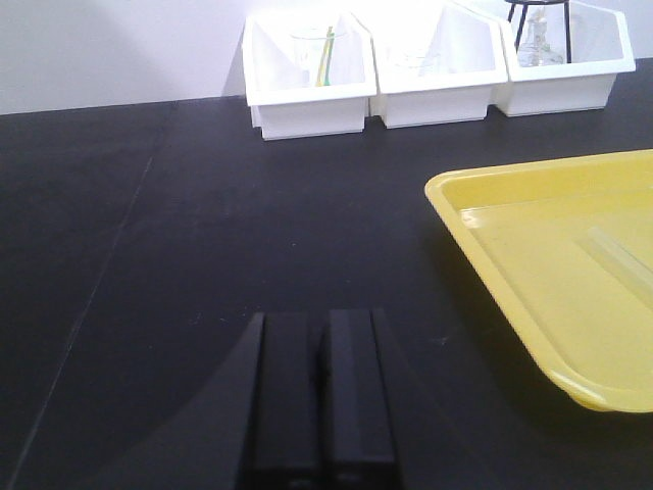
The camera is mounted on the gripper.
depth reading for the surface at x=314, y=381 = 10 centimetres
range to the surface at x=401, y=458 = 7 centimetres
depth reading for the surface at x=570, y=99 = 66 centimetres
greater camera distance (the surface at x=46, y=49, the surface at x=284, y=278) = the surface at x=46, y=49
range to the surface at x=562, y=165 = 46 centimetres
